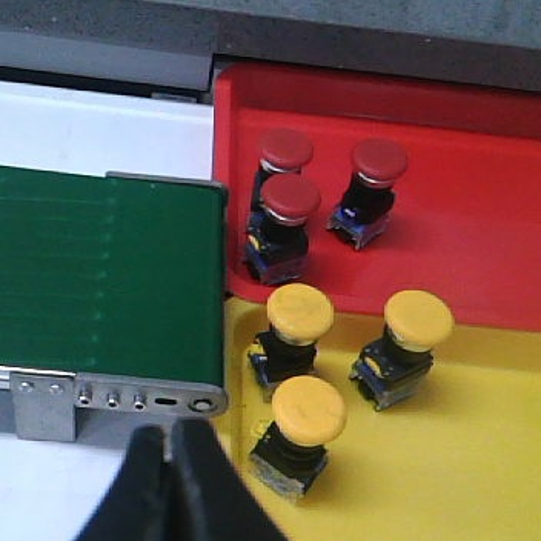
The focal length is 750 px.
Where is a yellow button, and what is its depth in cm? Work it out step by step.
Position in the image: (306, 404)
Edge pixels: (272, 411), (345, 411)
Apparent size = 345 - 272 = 73 px
Physical size: about 3.6 cm
Distance from the camera = focal length * physical size / apparent size = 750 * 3.6 / 73 = 37.0 cm
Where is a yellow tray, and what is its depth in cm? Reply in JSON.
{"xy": [484, 515], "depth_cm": 43.2}
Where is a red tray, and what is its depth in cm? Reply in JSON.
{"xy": [521, 220], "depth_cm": 59.1}
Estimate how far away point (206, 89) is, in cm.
65.3
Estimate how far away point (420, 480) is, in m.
0.443
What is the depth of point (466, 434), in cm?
46.6
